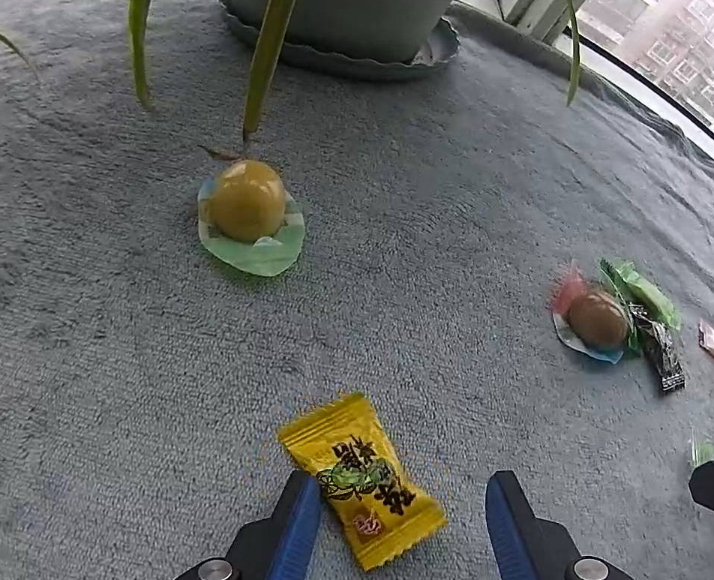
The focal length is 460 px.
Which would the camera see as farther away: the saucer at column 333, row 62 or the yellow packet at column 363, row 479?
the saucer

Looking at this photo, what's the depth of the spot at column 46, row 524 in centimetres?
9.3 centimetres

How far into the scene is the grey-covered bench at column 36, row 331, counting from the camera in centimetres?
12.1 centimetres

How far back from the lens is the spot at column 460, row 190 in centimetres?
20.7 centimetres

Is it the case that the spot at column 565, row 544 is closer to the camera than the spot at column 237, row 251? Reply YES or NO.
YES

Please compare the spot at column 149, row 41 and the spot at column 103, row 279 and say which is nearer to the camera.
the spot at column 103, row 279

